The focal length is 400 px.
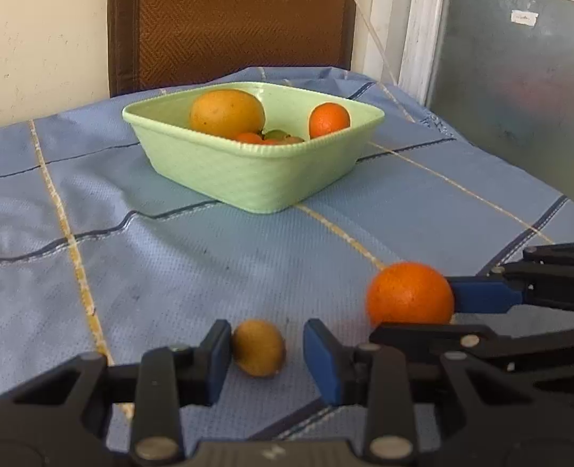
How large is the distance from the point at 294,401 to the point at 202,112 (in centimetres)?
23.9

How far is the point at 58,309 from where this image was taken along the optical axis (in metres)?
0.174

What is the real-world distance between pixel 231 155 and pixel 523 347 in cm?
18.6

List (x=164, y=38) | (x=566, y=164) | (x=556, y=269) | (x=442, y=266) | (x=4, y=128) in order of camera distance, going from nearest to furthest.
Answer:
(x=556, y=269) → (x=442, y=266) → (x=4, y=128) → (x=164, y=38) → (x=566, y=164)

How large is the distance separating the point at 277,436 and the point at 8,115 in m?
0.442

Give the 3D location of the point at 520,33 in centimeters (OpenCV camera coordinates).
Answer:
(32.6, -27.6, 43.0)

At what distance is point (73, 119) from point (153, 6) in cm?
16.0

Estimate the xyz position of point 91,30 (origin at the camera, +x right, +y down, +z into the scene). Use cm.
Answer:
(-22.2, -23.5, 37.3)

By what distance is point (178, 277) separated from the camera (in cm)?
20.3

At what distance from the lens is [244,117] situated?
0.310m

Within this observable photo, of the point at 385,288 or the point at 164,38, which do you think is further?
the point at 164,38

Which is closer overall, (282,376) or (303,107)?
(282,376)

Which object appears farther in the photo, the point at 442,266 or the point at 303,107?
the point at 303,107

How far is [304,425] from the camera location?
142mm

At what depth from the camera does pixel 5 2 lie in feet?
0.957

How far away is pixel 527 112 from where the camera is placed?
47.4cm

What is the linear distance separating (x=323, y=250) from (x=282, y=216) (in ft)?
0.144

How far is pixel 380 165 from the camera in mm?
364

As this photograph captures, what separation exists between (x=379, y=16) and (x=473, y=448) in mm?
685

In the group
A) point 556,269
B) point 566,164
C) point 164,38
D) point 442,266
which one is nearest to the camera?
point 556,269

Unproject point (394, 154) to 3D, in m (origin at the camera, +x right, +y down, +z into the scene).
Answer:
(0.111, -0.081, 0.392)

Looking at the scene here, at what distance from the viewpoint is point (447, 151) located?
0.423m

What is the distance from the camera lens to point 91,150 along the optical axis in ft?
1.198
